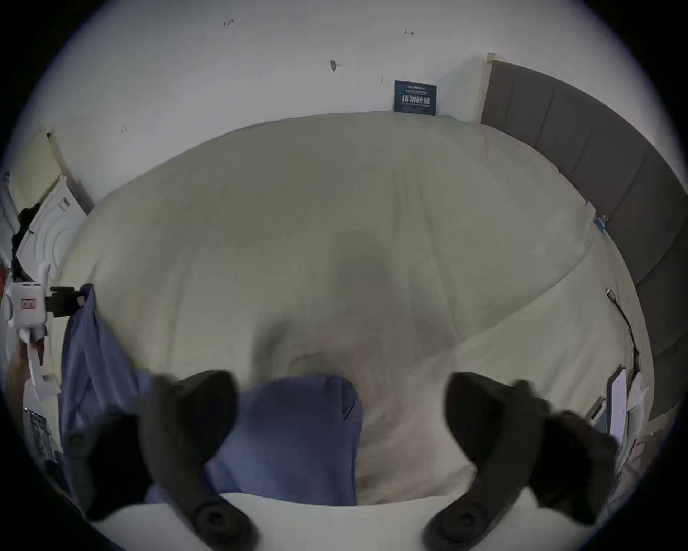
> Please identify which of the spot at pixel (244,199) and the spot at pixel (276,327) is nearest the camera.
the spot at pixel (276,327)
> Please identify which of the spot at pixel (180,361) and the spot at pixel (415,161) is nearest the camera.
the spot at pixel (180,361)
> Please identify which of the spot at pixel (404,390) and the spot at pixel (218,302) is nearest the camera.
the spot at pixel (404,390)
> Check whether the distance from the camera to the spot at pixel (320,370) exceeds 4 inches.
yes
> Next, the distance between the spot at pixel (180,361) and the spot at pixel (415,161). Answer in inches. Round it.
15 inches
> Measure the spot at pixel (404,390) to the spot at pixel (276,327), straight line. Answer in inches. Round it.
4 inches
